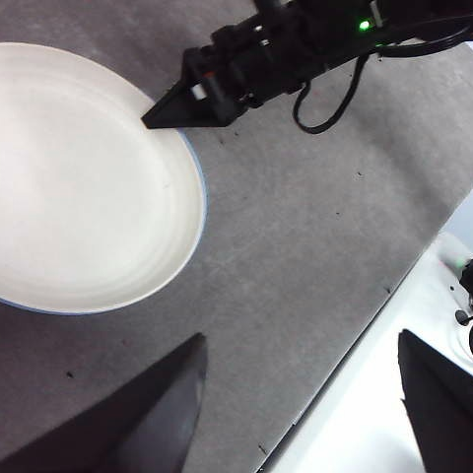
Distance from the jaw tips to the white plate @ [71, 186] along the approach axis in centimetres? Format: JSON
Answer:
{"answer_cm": 21.9}
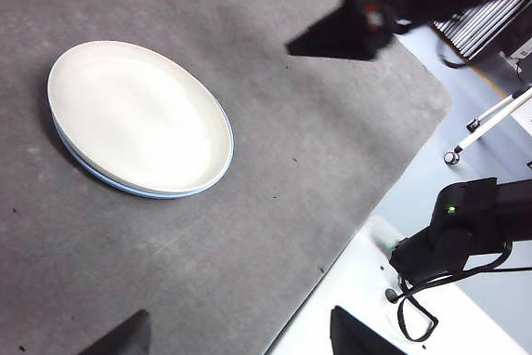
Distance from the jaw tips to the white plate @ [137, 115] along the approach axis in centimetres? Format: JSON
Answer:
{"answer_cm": 39.6}
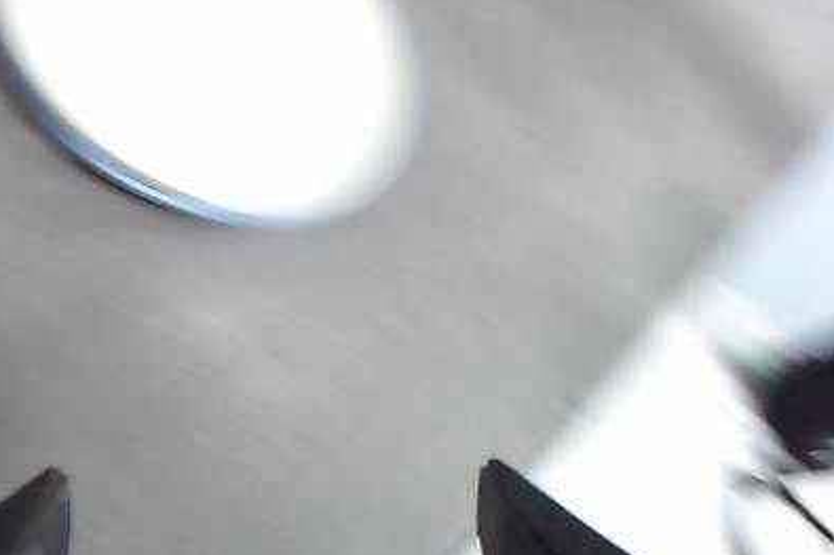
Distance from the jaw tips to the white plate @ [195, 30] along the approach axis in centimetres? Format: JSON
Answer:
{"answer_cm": 38.3}
